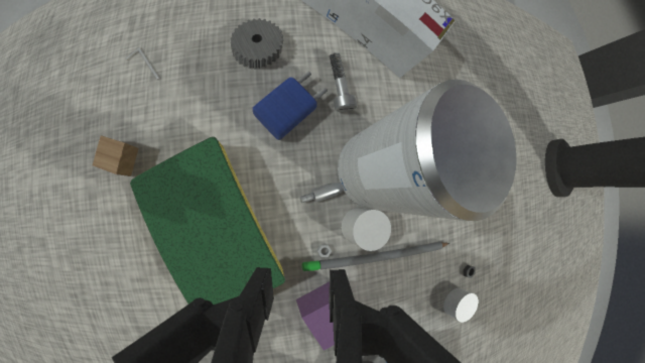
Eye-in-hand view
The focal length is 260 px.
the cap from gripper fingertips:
0.08 m
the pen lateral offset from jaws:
right by 0.05 m
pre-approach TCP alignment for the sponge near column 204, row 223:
left by 0.07 m and up by 0.01 m
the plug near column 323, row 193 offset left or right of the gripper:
right by 0.01 m
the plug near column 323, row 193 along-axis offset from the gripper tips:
0.09 m
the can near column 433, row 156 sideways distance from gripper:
right by 0.05 m
